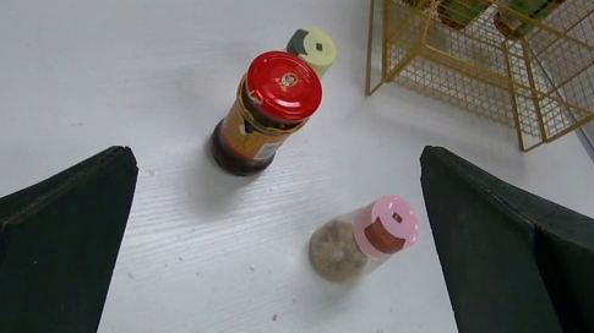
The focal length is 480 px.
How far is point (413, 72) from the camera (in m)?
0.659
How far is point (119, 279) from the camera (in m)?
0.391
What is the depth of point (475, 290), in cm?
10.7
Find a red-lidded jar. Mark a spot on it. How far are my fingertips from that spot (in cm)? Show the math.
Where the fingertips would meet: pixel (277, 155), depth ≈ 14.9 cm
Red-lidded jar: pixel (281, 91), depth ≈ 38.2 cm
Ahead = object depth − fingertip depth = 38.2 − 14.9 = 23.3 cm
Right of the fingertips ≈ -0.6 cm
Down from the fingertips ≈ -2.6 cm
Straight-line distance = √(ahead² + right² + down²) = √(23.3² + (-0.6)² + (-2.6)²) = 23.5 cm
